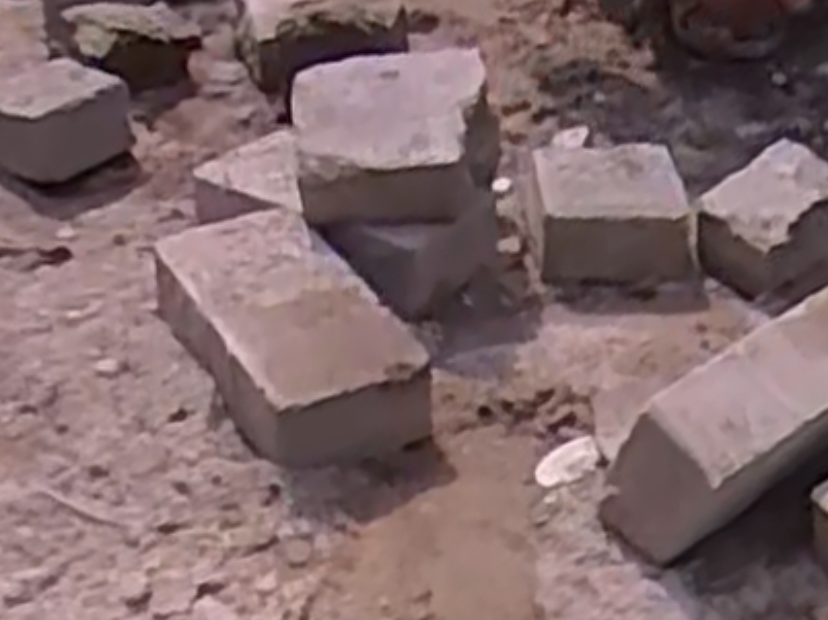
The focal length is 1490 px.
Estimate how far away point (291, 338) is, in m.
0.94
